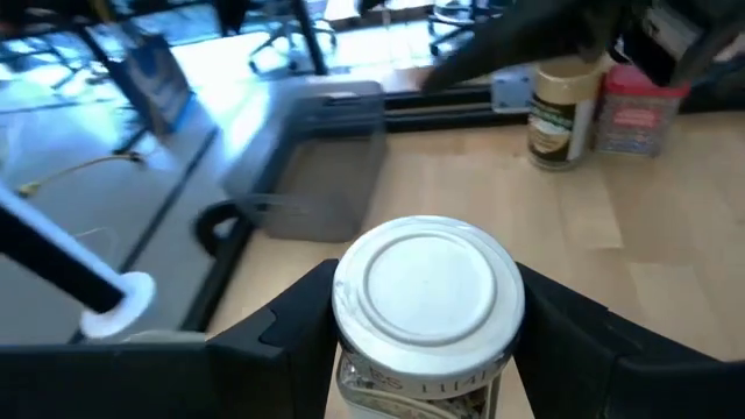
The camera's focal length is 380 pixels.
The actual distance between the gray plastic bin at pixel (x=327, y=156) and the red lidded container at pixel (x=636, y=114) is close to 35.3 centimetres.
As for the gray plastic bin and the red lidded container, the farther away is the gray plastic bin.
